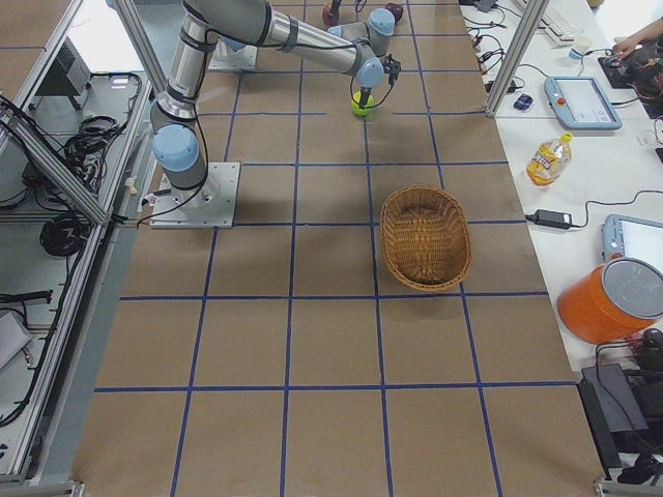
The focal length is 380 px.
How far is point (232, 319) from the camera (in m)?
1.03
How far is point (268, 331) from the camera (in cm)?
101.6
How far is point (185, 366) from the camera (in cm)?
97.4
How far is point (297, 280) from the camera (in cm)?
108.9
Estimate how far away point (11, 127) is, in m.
1.39
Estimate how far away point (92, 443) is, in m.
0.89
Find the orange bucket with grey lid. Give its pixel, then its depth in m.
(612, 301), 0.918 m
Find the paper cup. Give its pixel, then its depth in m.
(582, 45), 1.627 m
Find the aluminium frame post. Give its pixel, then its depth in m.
(515, 62), 1.213 m
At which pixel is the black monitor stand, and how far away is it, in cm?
(615, 419), 89.9 cm
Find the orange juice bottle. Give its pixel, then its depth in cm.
(549, 161), 126.2 cm
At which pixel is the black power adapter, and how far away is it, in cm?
(551, 218), 125.5 cm
